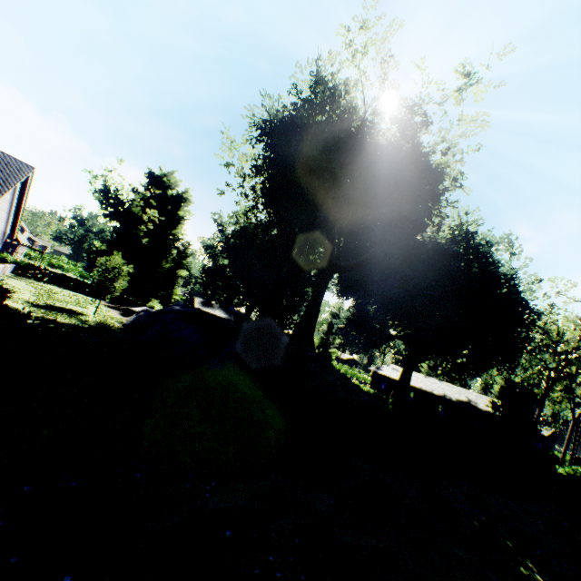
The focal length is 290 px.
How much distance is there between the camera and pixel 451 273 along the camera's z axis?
109 ft

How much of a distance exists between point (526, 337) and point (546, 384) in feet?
55.9

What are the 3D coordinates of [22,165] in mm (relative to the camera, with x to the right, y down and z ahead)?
(-16232, -7553, 17578)

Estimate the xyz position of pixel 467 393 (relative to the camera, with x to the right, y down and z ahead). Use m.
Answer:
(26.29, 15.26, 43.03)

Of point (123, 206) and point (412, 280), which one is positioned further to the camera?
point (123, 206)

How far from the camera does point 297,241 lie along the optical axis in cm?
3466

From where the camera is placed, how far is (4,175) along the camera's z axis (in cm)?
1619

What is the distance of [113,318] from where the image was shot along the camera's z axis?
81.1 feet

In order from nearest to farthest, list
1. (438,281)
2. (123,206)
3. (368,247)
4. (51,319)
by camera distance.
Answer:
(51,319) < (438,281) < (368,247) < (123,206)

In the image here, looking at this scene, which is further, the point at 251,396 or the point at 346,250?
the point at 346,250

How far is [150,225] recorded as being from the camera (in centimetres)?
4466

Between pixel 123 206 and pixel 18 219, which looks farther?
pixel 123 206

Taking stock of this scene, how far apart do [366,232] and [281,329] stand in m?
26.8

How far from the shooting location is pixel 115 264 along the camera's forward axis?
2302 centimetres

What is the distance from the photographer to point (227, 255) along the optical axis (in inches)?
2323

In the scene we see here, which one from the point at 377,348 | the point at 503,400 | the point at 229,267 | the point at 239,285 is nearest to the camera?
the point at 503,400

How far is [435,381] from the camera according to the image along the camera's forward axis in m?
47.3

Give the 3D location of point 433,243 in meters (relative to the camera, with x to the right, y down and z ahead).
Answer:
(15.63, -5.11, 31.75)

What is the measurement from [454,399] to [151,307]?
40.4m

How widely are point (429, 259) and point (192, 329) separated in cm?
2401

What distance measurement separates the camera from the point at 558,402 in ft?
136

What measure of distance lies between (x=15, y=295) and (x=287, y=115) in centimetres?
2642

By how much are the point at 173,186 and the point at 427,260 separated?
43.5 meters
